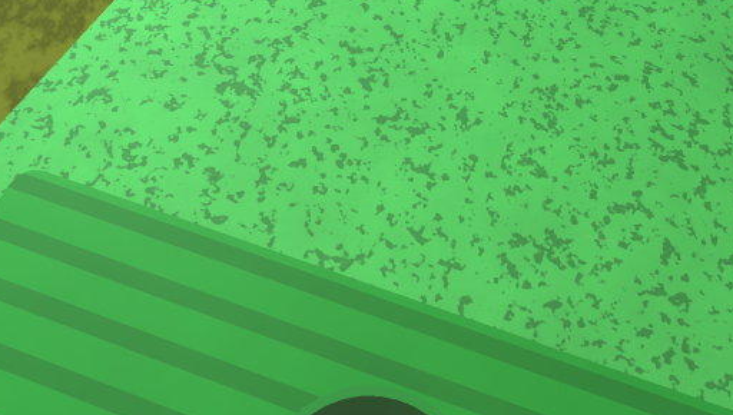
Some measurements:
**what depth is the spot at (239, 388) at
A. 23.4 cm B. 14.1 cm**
A

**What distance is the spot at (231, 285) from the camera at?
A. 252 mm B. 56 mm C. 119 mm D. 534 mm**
A

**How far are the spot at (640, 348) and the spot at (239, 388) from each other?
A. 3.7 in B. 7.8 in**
B

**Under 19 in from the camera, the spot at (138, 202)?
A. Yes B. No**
A

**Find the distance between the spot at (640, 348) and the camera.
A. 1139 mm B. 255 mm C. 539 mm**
B

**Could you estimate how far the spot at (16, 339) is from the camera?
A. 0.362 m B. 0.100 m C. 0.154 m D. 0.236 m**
D

